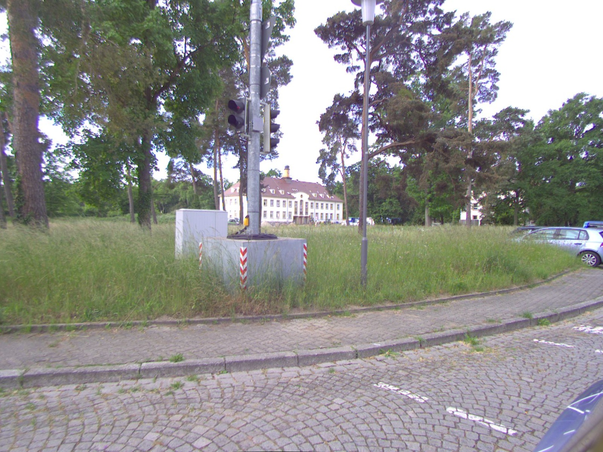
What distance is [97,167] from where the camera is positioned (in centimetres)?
1536

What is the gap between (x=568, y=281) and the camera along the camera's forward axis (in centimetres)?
991

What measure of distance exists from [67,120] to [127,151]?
928 cm

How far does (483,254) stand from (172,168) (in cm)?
5396

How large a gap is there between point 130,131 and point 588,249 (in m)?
16.1

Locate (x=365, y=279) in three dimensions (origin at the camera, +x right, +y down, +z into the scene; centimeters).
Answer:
(112, 91, 675)

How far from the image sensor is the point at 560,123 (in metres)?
80.2

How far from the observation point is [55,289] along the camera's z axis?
5.16 m

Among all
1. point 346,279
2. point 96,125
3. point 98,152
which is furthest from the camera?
point 98,152

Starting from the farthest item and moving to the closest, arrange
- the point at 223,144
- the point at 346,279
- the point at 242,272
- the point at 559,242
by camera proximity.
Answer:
the point at 223,144
the point at 559,242
the point at 346,279
the point at 242,272

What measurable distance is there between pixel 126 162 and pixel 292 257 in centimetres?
1356

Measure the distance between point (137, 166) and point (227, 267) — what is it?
13.0 meters

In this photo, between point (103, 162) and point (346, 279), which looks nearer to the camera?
point (346, 279)

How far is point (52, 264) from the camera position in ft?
18.3

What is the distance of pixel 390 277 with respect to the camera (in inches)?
292

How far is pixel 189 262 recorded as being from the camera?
5839 mm

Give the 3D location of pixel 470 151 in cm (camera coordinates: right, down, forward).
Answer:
(803, -342, 1832)

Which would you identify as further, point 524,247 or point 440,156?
point 440,156

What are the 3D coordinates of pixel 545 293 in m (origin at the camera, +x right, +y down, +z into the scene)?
(5.13, 1.37, 8.23)

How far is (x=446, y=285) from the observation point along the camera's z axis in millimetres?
7640

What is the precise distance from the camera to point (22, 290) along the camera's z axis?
5.12 meters

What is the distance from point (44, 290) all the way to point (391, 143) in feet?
59.1

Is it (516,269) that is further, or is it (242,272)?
(516,269)
